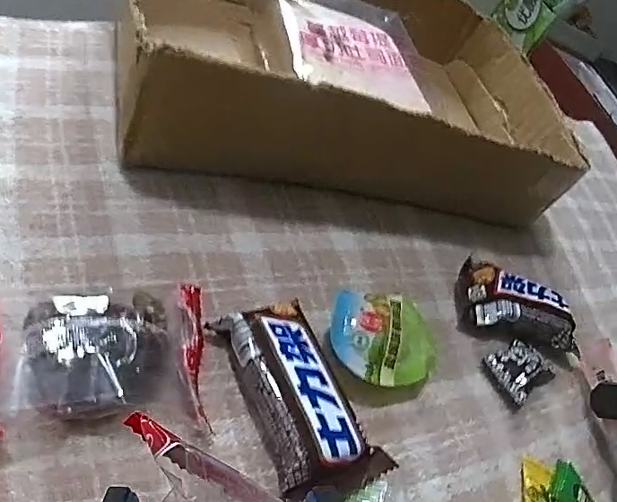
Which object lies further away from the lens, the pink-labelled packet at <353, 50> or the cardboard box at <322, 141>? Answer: the pink-labelled packet
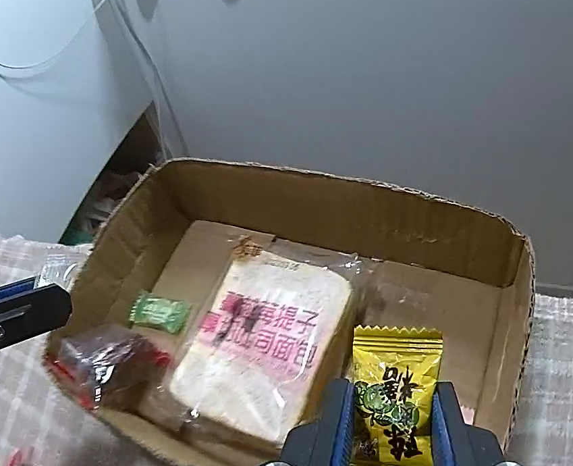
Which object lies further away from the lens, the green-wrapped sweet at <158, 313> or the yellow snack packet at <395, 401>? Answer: the green-wrapped sweet
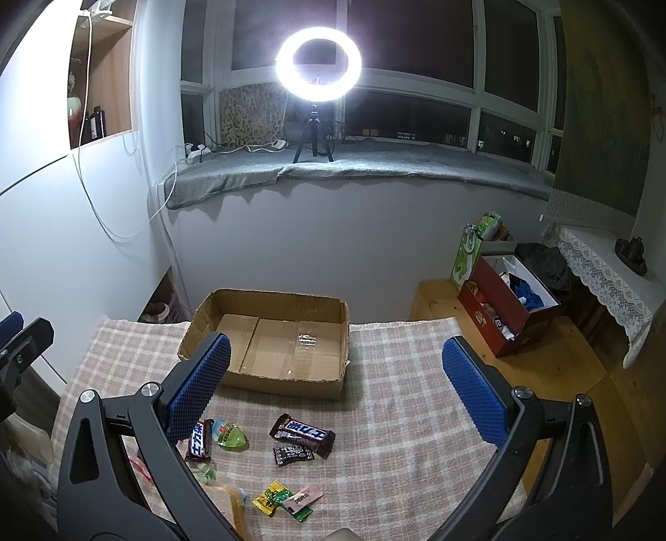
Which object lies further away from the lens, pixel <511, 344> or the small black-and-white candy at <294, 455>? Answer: pixel <511, 344>
